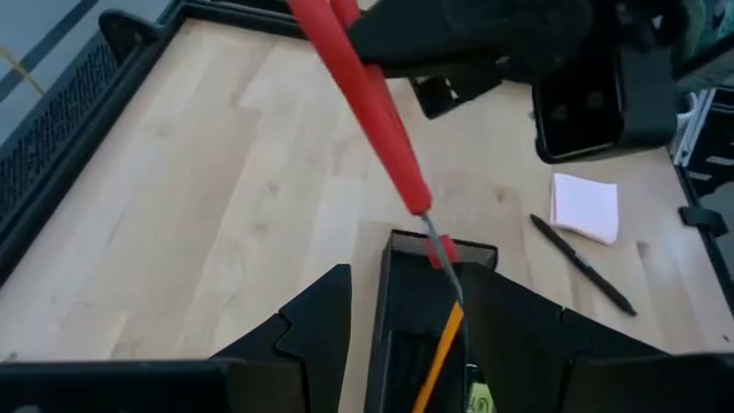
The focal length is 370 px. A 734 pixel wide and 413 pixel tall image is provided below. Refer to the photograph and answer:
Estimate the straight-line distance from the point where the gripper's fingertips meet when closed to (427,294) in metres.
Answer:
0.270

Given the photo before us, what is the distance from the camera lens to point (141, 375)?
3.5cm

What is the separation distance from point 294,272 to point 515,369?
309mm

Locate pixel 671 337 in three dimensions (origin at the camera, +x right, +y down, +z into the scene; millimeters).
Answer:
(312, 131, 380)

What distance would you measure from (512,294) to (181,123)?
17.93 inches

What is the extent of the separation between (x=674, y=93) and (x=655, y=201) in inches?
15.67

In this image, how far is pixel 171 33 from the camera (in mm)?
504

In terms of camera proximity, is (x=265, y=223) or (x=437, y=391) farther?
(x=265, y=223)

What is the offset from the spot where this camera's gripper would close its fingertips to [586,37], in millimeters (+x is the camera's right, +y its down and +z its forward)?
(83, -94, 48)

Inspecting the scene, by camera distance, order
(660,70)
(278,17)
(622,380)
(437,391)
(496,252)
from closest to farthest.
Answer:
1. (622,380)
2. (660,70)
3. (437,391)
4. (496,252)
5. (278,17)

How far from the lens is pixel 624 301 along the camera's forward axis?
15.23 inches

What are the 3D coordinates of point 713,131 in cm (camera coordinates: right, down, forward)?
(54.6, -12.7, 58.4)

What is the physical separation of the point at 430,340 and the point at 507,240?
6.00 inches

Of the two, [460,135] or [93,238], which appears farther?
[460,135]

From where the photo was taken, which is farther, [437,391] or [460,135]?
[460,135]

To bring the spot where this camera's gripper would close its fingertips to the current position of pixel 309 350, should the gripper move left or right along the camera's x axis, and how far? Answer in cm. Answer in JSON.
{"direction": "left", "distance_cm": 2.0}

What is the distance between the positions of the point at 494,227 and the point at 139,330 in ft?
1.203

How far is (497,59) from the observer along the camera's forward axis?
15.5 cm

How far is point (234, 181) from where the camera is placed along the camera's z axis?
40.8cm

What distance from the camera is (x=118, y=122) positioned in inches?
16.82

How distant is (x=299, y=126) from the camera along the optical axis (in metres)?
0.460

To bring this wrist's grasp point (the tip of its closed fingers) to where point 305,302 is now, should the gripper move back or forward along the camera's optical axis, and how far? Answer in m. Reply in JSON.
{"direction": "back", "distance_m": 0.030}

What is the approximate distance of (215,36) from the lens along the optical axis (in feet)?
1.718

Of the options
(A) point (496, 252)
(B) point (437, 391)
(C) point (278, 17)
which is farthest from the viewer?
(C) point (278, 17)

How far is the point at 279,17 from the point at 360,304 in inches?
17.10

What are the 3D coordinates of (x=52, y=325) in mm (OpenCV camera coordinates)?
(-270, 97, 312)

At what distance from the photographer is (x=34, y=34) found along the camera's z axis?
1635 millimetres
